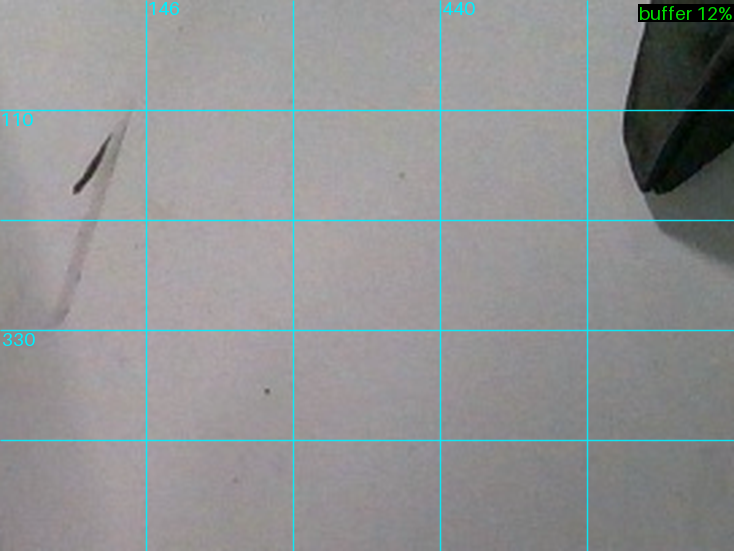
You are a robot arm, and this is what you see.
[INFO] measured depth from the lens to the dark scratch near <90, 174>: 192 mm
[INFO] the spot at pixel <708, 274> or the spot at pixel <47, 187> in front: The spot at pixel <708, 274>
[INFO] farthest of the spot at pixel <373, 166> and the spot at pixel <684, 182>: The spot at pixel <373, 166>
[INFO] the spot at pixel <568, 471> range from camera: 96 mm
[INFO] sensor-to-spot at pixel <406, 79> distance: 130 mm
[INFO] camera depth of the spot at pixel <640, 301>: 96 mm
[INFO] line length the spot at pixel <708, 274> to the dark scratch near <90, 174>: 128 mm
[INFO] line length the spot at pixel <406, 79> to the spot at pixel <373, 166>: 11 mm
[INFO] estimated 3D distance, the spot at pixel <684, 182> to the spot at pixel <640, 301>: 11 mm
